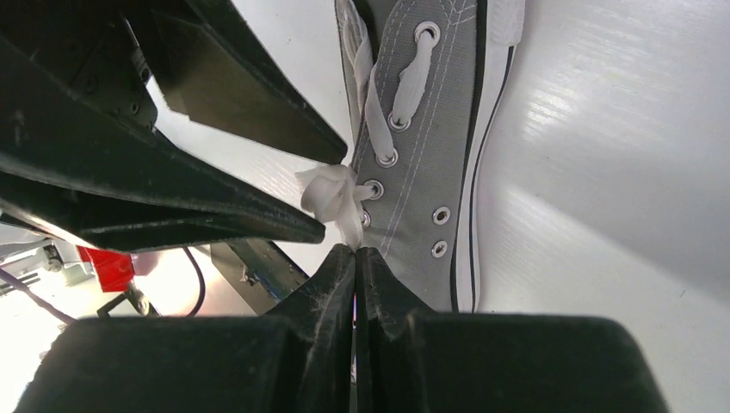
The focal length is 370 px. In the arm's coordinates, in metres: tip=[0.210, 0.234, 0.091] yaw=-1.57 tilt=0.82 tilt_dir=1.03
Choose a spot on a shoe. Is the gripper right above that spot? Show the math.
Shoe: at (396, 198)
Going straight down, the gripper lands at: (393, 227)
Offset right in the picture ≈ -0.001 m
Offset up in the picture ≈ 0.013 m
Picture right, in the arm's axes = (cos(yaw), sin(yaw)) = (cos(-1.57), sin(-1.57)) = (0.001, -1.000)
Picture up, in the arm's axes = (-sin(yaw), cos(yaw)) = (1.000, 0.001)
Move = offset right * picture right + offset up * picture up = -0.001 * (0.001, -1.000) + 0.013 * (1.000, 0.001) = (0.013, 0.001) m
Target = tip + move = (0.210, 0.234) + (0.013, 0.001) = (0.223, 0.235) m
Distance to move = sqrt(0.013^2 + 0.001^2) = 0.013 m
Lined up (within 0.02 m)? 0.013 < 0.02, so yes
